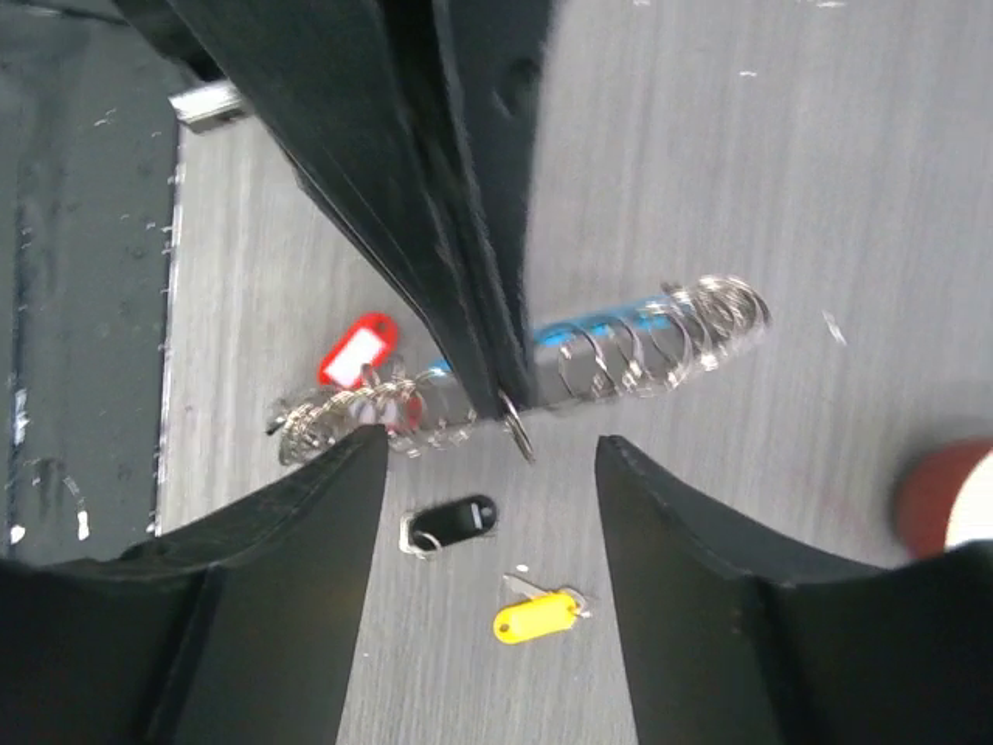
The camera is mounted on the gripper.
Q1. Along the line the hand is pointing, how far ahead of the fingertips does the yellow-tagged key seen at (546, 613) lie?
[A] 1.0 centimeters
[B] 3.5 centimeters
[C] 6.6 centimeters
[D] 1.8 centimeters
A1. B

Q2. Distance the end effector must still advance to come level with the red-tagged key seen at (366, 342)?
[A] 22.6 centimeters
[B] 12.1 centimeters
A2. B

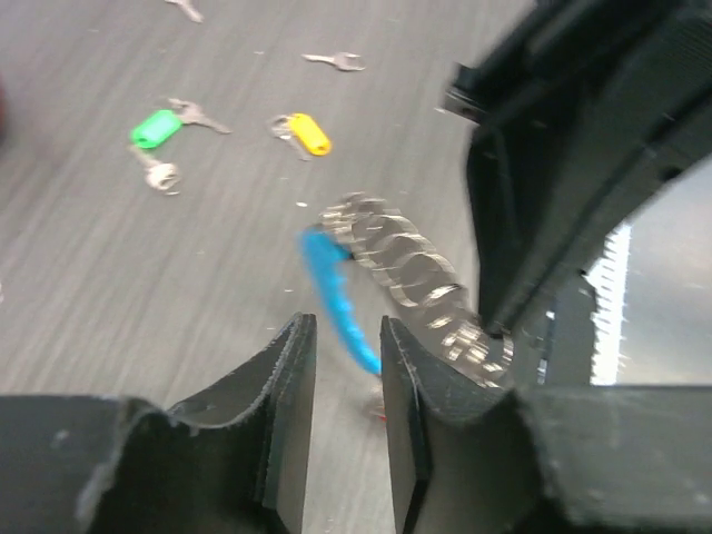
Q3. Along the line the hand is pointing, how far ahead of the fingertips does the green-tagged key seen at (164, 122) lie?
[A] 26.5 centimeters
[B] 9.0 centimeters
[C] 15.4 centimeters
[D] 45.4 centimeters
A3. A

Q4. Distance the end effector must still advance to come level with the yellow-tagged key seen at (303, 125)?
[A] 4.8 centimeters
[B] 8.7 centimeters
[C] 15.8 centimeters
[D] 28.5 centimeters
A4. D

